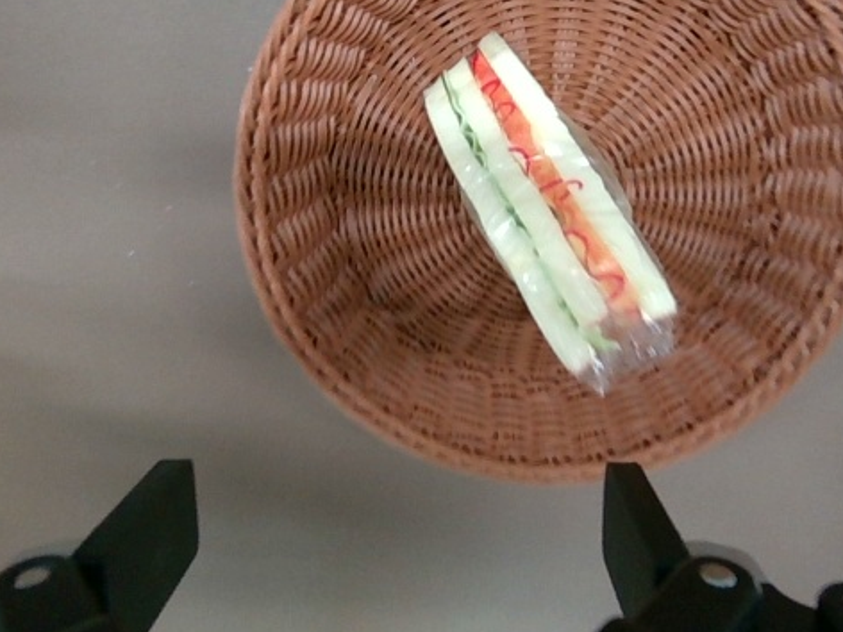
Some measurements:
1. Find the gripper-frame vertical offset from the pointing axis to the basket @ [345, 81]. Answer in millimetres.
Up: 104 mm
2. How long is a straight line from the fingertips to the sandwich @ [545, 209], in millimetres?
135 mm
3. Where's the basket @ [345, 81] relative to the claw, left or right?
Left
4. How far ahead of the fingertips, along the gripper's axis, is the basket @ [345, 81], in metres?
0.192 m
